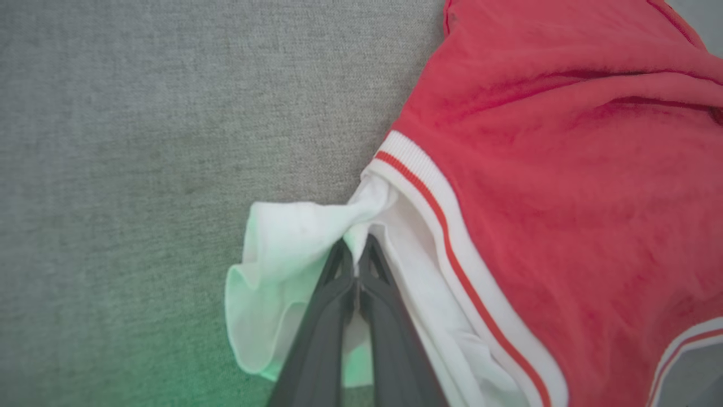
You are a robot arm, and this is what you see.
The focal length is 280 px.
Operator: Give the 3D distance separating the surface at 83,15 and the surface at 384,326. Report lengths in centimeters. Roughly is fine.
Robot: 15 cm
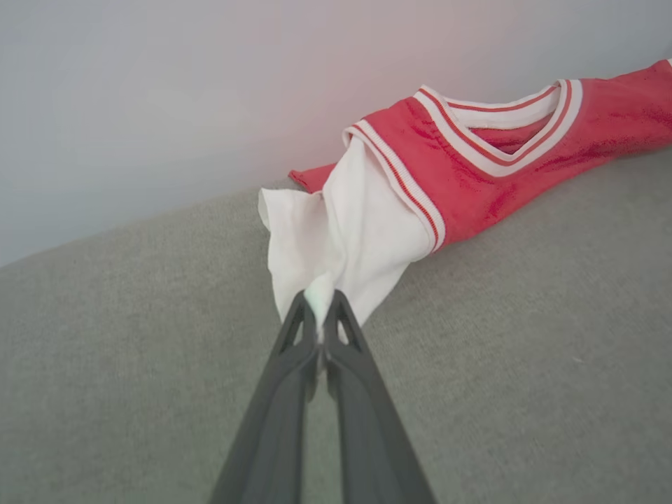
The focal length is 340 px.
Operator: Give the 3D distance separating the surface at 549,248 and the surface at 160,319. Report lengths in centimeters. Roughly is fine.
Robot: 23 cm
